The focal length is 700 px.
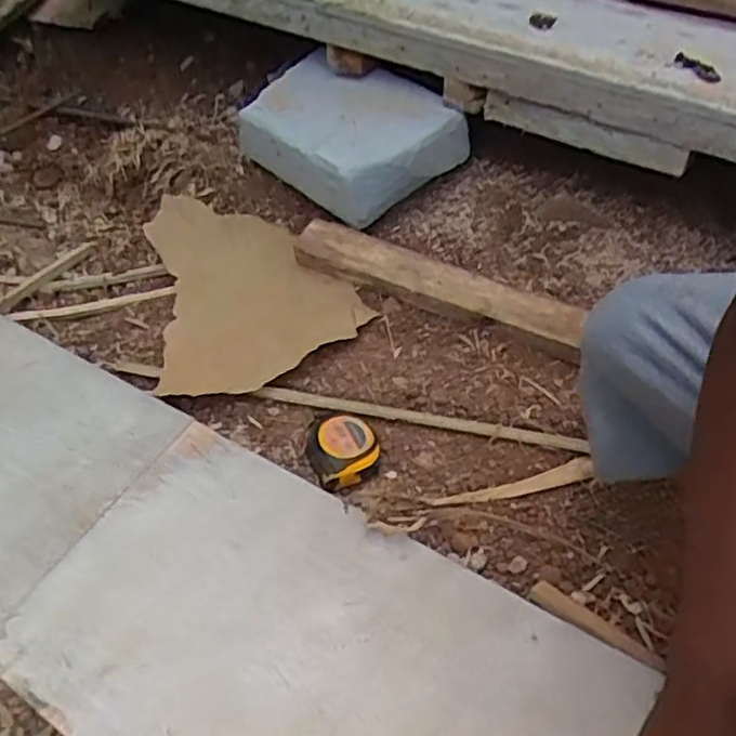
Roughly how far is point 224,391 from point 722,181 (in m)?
0.687

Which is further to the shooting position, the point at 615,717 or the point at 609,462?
the point at 609,462

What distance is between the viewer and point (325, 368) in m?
0.865

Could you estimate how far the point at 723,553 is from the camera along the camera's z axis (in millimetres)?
355

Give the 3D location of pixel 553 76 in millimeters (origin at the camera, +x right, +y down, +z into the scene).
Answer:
(215, -338, 811)

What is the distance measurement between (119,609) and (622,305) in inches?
20.80

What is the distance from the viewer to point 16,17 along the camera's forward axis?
1.348m

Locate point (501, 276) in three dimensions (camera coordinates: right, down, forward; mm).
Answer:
(175, -120, 917)

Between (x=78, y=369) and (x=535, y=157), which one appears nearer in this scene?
(x=78, y=369)

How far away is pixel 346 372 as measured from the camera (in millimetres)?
861

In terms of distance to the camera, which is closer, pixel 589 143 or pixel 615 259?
pixel 589 143

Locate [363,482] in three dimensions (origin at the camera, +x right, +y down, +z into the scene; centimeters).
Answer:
(-0.5, 12.3, 75.7)

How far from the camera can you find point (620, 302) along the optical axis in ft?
1.947

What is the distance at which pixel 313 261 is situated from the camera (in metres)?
0.951

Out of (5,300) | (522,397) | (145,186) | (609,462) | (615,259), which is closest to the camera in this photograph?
(609,462)

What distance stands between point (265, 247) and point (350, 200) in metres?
0.169

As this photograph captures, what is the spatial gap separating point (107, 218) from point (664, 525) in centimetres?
95.2

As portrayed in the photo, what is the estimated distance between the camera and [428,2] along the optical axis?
3.044 feet

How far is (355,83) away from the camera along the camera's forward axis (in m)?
0.949

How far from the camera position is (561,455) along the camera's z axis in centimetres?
75.8

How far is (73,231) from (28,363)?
370 mm

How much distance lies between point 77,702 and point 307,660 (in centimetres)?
19.8

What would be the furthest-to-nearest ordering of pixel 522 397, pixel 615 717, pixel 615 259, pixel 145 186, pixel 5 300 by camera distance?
pixel 145 186 > pixel 5 300 > pixel 615 259 > pixel 522 397 > pixel 615 717
